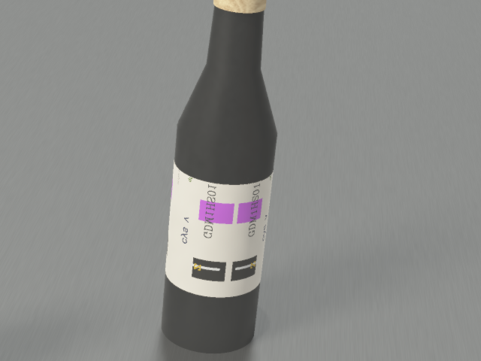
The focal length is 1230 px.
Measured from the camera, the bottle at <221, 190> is 0.717 metres away.
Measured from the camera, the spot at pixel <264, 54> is 1.312 metres away.
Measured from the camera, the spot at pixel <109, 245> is 0.881 metres away.
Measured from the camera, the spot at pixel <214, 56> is 0.704 metres away.
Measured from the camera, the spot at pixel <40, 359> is 0.739 metres away.
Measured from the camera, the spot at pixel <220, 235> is 0.729 metres away.
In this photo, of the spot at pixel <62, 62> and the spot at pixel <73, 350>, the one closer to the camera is the spot at pixel <73, 350>.
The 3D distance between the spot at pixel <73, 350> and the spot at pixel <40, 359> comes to 0.022 metres.
